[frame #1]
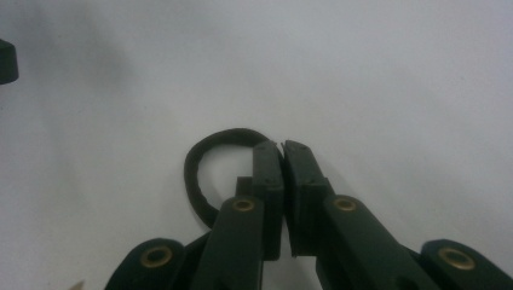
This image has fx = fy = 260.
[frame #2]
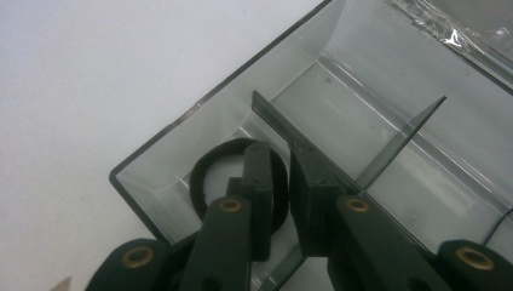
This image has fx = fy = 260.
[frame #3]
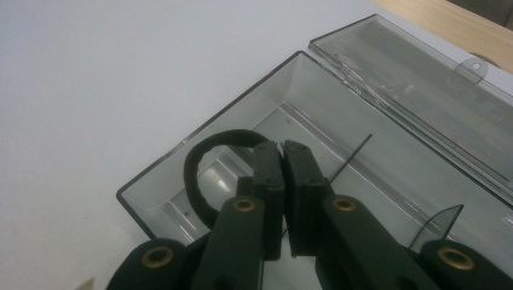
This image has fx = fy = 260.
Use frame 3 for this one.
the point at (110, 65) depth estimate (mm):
196
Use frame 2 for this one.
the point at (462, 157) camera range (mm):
128
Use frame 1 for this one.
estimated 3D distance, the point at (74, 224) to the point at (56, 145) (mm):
43
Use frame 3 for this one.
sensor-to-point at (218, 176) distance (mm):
163
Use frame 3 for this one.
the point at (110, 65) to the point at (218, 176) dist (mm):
122
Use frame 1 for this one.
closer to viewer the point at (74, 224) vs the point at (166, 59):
point at (74, 224)
